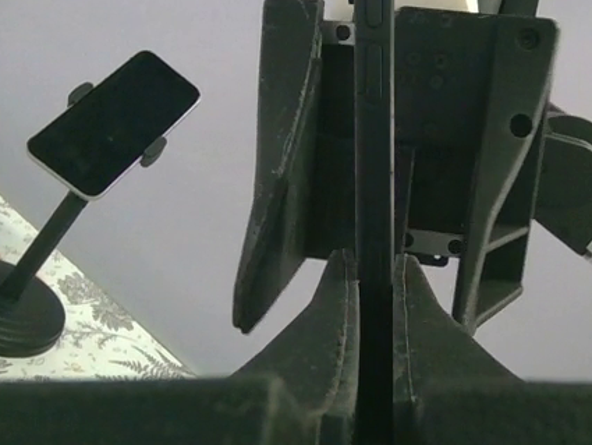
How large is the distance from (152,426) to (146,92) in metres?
0.548

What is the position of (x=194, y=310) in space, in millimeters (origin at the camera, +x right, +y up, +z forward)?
(-121, -107, 771)

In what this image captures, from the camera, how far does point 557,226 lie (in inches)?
11.53

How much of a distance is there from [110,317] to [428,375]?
25.01 inches

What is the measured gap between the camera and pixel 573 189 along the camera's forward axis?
0.271 metres

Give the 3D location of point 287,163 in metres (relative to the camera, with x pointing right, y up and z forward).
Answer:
(-0.002, 0.018, 0.189)

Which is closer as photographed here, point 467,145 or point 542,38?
point 542,38

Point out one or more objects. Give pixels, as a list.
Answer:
- phone (374, 102)

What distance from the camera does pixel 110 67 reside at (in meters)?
0.773

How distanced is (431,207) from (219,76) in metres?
0.554

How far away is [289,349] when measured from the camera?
0.295 feet

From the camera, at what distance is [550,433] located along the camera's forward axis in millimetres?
31

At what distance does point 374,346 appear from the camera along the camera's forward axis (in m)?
0.108

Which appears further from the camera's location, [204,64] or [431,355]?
[204,64]

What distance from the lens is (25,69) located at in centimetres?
80.3

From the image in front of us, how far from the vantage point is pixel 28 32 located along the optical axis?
2.616 ft

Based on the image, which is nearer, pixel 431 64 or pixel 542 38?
pixel 542 38

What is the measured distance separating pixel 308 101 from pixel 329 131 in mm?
22
